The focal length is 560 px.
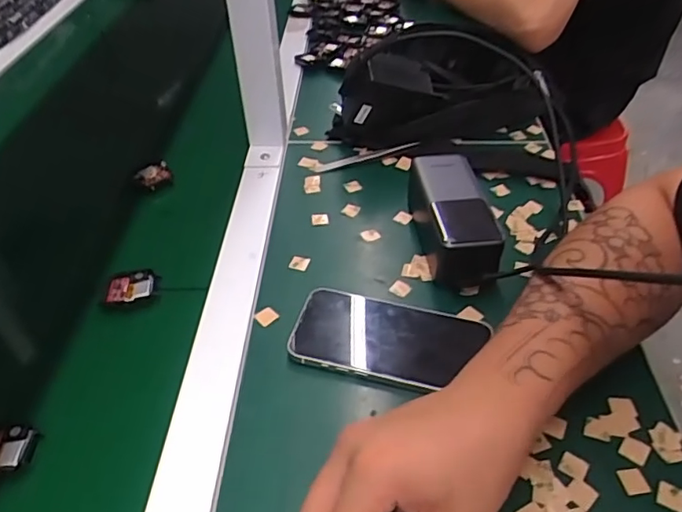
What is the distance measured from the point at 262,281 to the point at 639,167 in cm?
193.3

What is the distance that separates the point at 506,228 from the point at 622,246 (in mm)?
156

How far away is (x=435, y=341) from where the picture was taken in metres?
0.420

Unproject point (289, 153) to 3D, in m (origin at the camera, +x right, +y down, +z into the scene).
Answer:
(-0.059, -0.117, 0.636)

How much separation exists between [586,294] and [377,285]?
177 millimetres

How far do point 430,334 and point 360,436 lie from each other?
15.7 cm

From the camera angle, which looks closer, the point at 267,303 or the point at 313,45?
the point at 267,303

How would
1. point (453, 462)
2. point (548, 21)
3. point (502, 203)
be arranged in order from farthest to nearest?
point (548, 21), point (502, 203), point (453, 462)

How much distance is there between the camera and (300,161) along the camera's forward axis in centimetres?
62.5

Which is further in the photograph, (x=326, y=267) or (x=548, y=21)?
(x=548, y=21)

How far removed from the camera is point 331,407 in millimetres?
422

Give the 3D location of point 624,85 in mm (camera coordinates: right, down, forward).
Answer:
(572, -345, 1128)

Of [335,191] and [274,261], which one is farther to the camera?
[335,191]

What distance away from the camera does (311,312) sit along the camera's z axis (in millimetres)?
441

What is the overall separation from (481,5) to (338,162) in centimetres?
46.8

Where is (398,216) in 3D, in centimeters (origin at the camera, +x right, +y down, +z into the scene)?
(5.6, -3.9, 54.5)

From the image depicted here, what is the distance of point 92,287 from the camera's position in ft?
3.178

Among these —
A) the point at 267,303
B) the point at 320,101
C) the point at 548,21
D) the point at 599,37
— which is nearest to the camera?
the point at 267,303

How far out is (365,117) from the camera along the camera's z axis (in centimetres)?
60.9

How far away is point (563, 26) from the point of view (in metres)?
0.879

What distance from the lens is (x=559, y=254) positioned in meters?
0.397

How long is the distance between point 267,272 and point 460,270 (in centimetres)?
16.6

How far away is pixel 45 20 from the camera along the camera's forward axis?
1.002 metres
